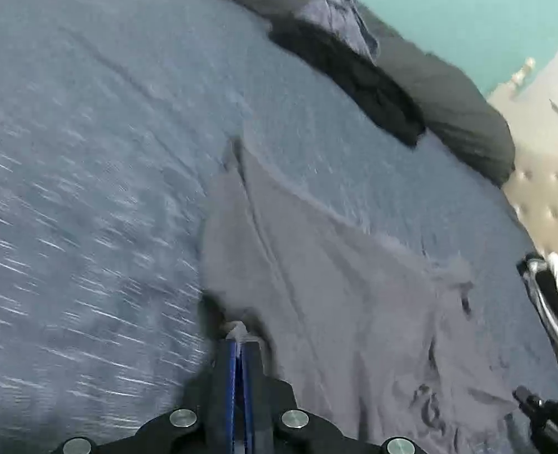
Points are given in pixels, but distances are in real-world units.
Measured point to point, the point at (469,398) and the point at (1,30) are 21.7 inches apart.
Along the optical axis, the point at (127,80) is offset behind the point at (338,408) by 2.7 inches.
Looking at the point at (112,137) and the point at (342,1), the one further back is the point at (342,1).
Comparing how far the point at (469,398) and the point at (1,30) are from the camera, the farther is the point at (469,398).
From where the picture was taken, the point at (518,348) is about 17.4 inches away.
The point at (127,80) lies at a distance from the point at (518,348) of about 25.1 inches.
